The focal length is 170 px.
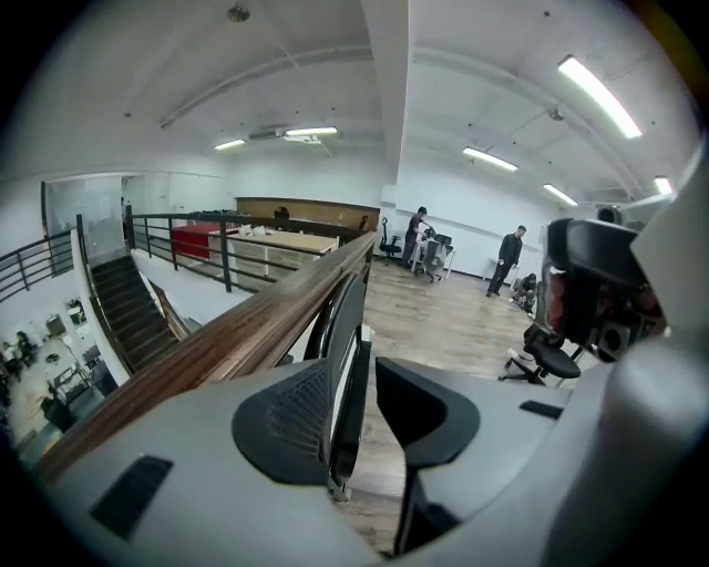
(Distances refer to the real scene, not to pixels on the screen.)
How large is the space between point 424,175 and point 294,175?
384.3cm

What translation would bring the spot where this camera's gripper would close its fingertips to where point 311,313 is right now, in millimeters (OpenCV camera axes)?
(-66, -6, 107)

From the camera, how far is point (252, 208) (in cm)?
519.8

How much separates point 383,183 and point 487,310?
395.3 centimetres

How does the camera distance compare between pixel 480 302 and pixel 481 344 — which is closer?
pixel 481 344

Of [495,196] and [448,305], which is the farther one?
[495,196]

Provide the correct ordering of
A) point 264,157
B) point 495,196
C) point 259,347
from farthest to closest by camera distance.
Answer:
point 264,157
point 495,196
point 259,347

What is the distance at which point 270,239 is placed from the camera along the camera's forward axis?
170.5cm

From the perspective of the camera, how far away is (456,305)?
2.608 meters

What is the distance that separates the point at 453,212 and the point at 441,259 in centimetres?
200.4

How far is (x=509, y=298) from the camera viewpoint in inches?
129.88

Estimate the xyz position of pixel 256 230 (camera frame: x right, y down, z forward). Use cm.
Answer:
(-119.2, -57.4, 180.1)

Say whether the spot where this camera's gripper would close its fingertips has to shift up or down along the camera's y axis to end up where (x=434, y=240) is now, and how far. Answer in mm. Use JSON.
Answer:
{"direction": "up", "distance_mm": 811}

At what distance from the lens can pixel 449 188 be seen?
384.9 cm

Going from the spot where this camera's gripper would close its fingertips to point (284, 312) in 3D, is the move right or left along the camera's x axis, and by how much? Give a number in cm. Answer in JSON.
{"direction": "left", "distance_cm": 8.1}

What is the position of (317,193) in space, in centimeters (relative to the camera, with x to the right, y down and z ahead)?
(-113.9, -256.0, 462.2)

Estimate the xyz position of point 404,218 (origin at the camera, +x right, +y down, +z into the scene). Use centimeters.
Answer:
(138.8, -167.8, 442.9)

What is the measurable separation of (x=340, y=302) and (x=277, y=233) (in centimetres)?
219.3

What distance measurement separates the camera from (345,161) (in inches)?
163.09

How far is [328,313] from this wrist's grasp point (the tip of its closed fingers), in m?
0.118

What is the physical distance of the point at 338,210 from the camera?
15.465 ft

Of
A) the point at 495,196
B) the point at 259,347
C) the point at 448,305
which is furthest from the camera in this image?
the point at 495,196

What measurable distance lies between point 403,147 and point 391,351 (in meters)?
4.851

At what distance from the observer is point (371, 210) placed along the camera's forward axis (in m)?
4.537

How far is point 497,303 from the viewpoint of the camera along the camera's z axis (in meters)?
2.887

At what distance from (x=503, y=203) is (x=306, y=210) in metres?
5.882

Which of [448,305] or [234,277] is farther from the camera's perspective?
[448,305]
